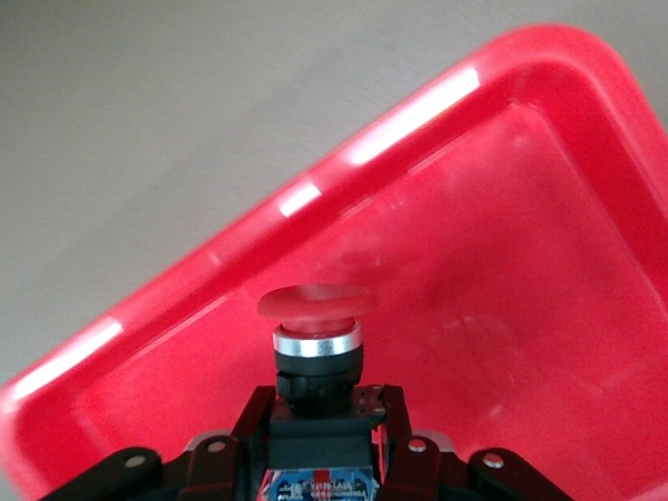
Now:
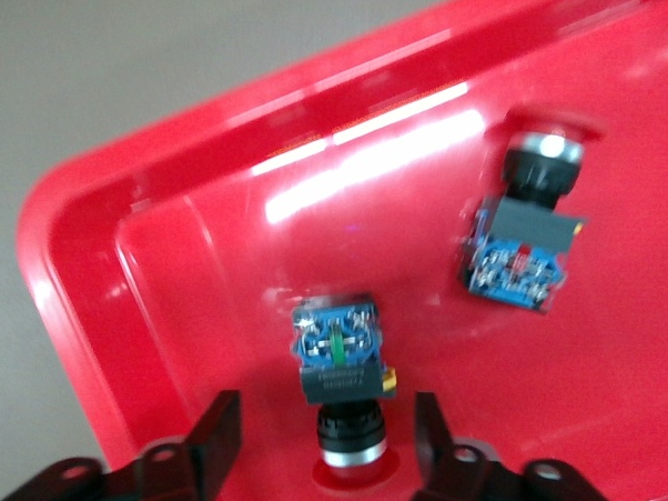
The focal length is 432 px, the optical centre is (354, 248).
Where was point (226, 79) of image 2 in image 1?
[129, 264]
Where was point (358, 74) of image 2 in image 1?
[219, 267]
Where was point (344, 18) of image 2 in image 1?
[212, 192]
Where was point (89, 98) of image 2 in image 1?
[26, 300]
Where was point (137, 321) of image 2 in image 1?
hidden
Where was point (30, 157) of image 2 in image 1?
out of view
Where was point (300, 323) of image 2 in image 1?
hidden
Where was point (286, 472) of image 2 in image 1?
out of view
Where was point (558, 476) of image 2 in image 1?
on the gripper
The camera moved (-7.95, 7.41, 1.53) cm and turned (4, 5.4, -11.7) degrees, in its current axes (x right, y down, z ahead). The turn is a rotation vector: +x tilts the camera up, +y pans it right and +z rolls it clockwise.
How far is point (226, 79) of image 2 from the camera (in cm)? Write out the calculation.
In image 1: (129, 264)
Lens distortion: small
Without the rotation = (129, 264) rotated by (-4, -5.4, 11.7) degrees = (73, 243)
Shift in y = 243 - 79 = 164 px
Pixels from centre = 243 - 248 = -5 px
Depth = (focal length * move down - pixels from centre * move ahead) / shift = (432 * 7.41 - (-5) * 1.53) / 164 = (3201.12 - (-7.65)) / 164 = 3208.77 / 164 = 19.6 cm
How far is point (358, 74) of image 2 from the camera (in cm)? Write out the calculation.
In image 1: (219, 267)
Lens distortion: small
Without the rotation = (219, 267) rotated by (-4, -5.4, 11.7) degrees = (168, 265)
Shift in y = 265 - 74 = 191 px
Pixels from centre = 265 - 248 = 17 px
Depth = (focal length * move down - pixels from centre * move ahead) / shift = (432 * 7.41 - 17 * 1.53) / 191 = (3201.12 - 26.01) / 191 = 3175.11 / 191 = 16.6 cm
